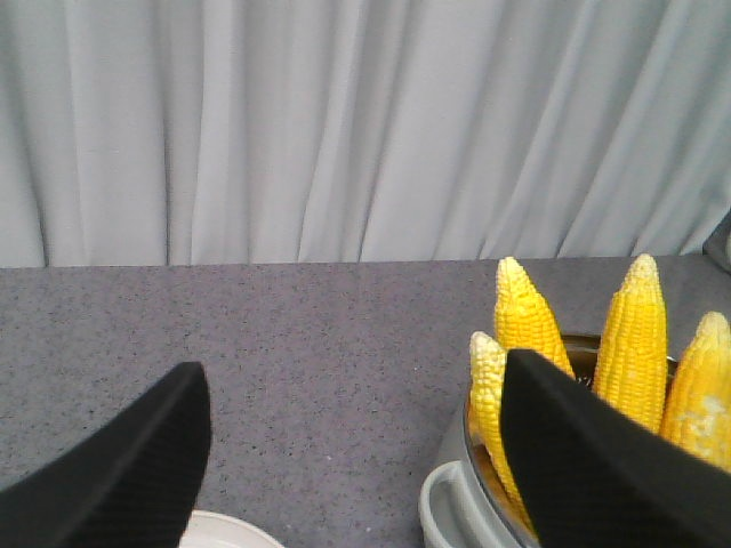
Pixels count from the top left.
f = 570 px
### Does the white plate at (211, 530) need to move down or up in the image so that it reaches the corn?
Up

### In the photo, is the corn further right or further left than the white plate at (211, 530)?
Right

